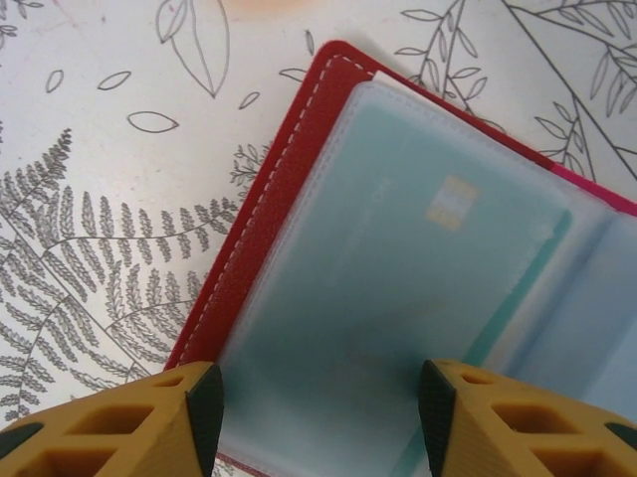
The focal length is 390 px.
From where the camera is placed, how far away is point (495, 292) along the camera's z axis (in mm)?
95

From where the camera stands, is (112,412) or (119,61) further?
(119,61)

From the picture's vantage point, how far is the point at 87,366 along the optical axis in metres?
0.106

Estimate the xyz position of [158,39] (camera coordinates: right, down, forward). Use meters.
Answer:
(-0.039, -0.048, 0.093)

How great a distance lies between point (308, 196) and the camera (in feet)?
0.313

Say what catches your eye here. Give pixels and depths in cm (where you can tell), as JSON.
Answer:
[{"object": "slick clear sleeve", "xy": [383, 111]}, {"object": "wallet", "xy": [261, 224], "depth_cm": 9.7}, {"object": "table", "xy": [100, 149], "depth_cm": 9.8}]

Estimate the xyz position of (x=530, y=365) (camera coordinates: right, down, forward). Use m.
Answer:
(0.052, 0.031, 0.095)

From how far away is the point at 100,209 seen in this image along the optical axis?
100 millimetres

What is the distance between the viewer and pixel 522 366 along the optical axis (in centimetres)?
9.6

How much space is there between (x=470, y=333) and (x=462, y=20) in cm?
7.4

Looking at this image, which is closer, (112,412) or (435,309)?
(112,412)

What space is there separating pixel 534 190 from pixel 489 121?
20mm

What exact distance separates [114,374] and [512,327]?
0.104 meters

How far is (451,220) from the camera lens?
94 millimetres

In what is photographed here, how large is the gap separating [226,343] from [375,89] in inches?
2.87

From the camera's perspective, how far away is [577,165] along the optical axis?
0.298 feet

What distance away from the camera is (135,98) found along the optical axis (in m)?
0.096
